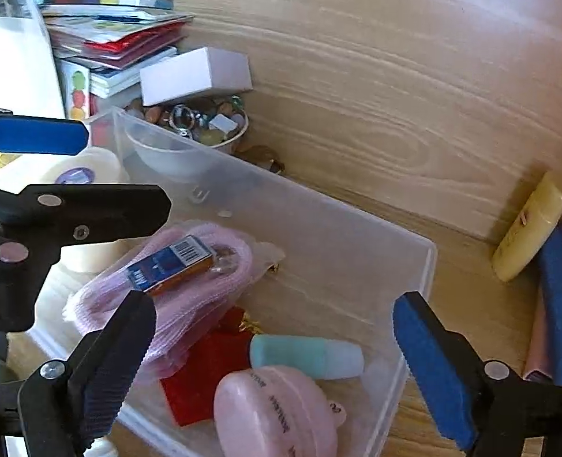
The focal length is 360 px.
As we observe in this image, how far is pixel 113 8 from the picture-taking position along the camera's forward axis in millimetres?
244

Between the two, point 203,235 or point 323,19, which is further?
point 323,19

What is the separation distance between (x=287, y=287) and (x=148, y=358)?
116 millimetres

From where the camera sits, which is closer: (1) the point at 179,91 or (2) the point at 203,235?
(2) the point at 203,235

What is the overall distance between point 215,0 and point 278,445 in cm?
32.9

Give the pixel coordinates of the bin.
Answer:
(418, 284)

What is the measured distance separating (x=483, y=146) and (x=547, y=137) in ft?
0.199

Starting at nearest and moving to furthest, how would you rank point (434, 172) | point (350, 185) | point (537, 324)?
point (537, 324) < point (434, 172) < point (350, 185)

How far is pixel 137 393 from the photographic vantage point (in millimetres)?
175

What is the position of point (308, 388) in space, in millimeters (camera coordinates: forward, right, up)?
(136, 11, -66)

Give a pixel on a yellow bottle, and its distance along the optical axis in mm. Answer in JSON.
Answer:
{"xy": [528, 225], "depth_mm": 241}

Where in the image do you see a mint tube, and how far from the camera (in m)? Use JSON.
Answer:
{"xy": [307, 355], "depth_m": 0.182}

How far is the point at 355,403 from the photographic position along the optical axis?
0.192m

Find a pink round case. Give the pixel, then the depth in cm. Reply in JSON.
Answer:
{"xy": [279, 428], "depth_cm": 11.7}

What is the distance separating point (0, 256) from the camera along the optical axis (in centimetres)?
6.1

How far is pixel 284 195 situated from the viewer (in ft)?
0.714

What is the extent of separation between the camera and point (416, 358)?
93 millimetres

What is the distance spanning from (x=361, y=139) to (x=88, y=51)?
0.795 ft

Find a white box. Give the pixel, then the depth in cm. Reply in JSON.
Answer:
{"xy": [190, 71], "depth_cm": 24.8}

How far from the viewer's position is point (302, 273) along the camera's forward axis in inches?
9.93

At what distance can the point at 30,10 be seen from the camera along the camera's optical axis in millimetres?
183

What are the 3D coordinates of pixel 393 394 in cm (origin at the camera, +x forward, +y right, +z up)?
(12.6, 4.4, -6.6)
